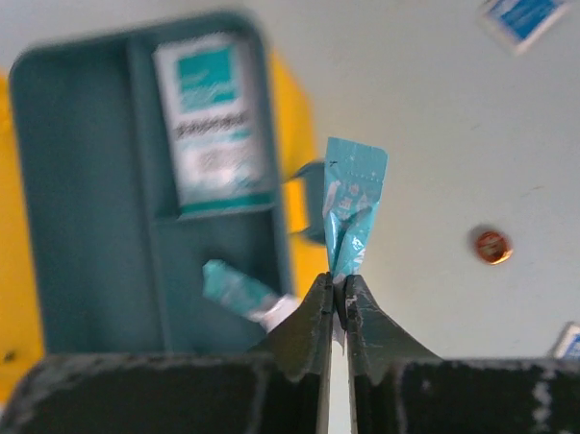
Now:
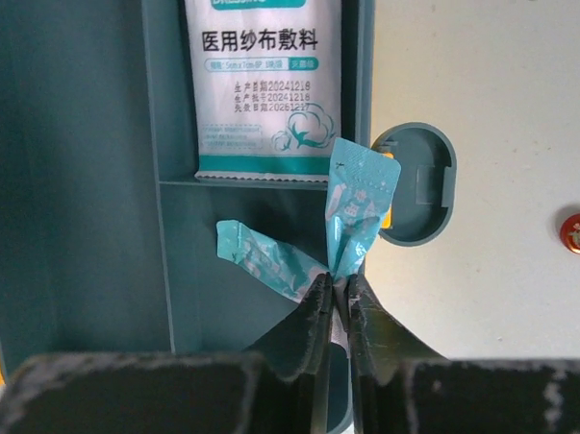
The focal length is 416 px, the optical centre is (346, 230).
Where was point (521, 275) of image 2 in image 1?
[450, 288]
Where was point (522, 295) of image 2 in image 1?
[455, 306]
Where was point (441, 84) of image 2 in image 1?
hidden
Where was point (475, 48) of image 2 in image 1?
[380, 118]
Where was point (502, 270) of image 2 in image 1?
[433, 286]
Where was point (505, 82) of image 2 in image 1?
[407, 138]
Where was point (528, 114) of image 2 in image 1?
[429, 160]
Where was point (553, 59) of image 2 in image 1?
[439, 118]
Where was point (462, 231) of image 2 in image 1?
[395, 257]
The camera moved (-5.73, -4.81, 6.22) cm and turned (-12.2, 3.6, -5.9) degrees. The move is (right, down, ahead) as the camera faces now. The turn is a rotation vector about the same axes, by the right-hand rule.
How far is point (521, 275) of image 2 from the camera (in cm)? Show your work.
Same point in image 1: (450, 288)
Lens distortion: small
With the camera's turn undone = (450, 288) rotated by (12.2, -3.6, 5.9) degrees = (420, 208)
Disparity in x = 420 − 521 = -101 px
Pixels from centre = 420 − 346 = 74 px
Depth = (focal length × move right − pixels from centre × move ahead) / disparity = (416 × (-5.73) − 74 × 6.22) / (-101) = (-2383.68 − 460.28) / (-101) = -2843.96 / (-101) = 28.2 cm
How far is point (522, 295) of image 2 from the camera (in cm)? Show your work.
Same point in image 1: (455, 306)
Lens distortion: small
With the camera's turn undone = (455, 306) rotated by (12.2, -3.6, 5.9) degrees = (422, 225)
Disparity in x = 422 − 522 = -100 px
Pixels from centre = 422 − 346 = 76 px
Depth = (focal length × move right − pixels from centre × move ahead) / disparity = (416 × (-5.73) − 76 × 6.22) / (-100) = (-2383.68 − 472.72) / (-100) = -2856.4 / (-100) = 28.6 cm
